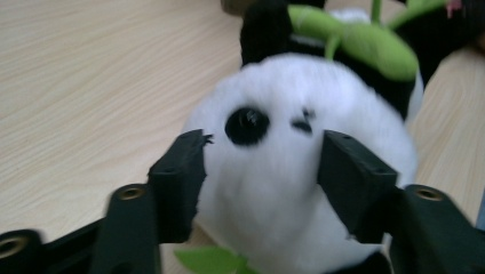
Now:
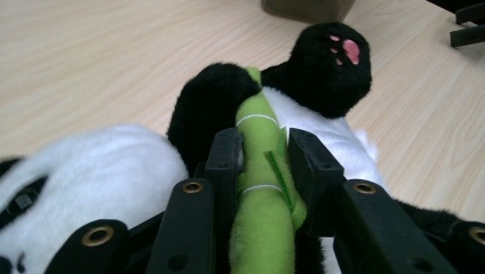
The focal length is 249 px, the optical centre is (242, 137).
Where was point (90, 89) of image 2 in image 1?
[35, 90]
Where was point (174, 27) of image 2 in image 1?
[130, 29]
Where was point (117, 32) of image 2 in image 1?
[69, 35]
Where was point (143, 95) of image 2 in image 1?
[91, 94]
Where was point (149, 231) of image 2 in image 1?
on the gripper
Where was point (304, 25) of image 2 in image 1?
hidden
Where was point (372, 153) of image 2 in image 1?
hidden
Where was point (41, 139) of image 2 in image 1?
out of view
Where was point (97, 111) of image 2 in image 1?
[40, 111]
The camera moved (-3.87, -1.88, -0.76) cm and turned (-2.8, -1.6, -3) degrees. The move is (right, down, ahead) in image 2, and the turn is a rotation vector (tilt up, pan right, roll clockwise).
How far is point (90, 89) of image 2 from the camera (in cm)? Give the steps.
In image 1: (35, 90)
Lens distortion: small
With the camera's turn undone = (35, 90) rotated by (2.8, 1.6, 3) degrees = (47, 68)
Shift in x = 47 - 90 = -43 px
Pixels from centre = 47 - 242 = -195 px
Depth = (focal length · move right - pixels from centre · move ahead) / shift = (249 · (-3.87) - (-195) · (-0.76)) / (-43) = (-963.63 - 148.2) / (-43) = -1111.83 / (-43) = 25.9 cm
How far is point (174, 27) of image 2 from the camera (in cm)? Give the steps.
In image 1: (130, 29)
Lens distortion: small
With the camera's turn undone = (130, 29) rotated by (2.8, 1.6, 3) degrees = (142, 10)
Shift in x = 142 - 174 = -32 px
Pixels from centre = 142 - 242 = -100 px
Depth = (focal length · move right - pixels from centre · move ahead) / shift = (249 · (-3.87) - (-100) · (-0.76)) / (-32) = (-963.63 - 76) / (-32) = -1039.63 / (-32) = 32.5 cm
